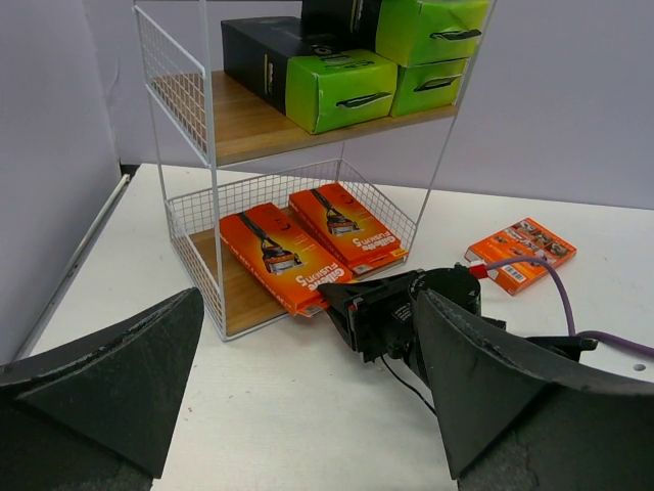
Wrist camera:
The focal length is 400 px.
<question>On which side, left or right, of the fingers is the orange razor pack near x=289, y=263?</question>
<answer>Left</answer>
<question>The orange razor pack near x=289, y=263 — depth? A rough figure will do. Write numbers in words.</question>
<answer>Fifty-one centimetres</answer>
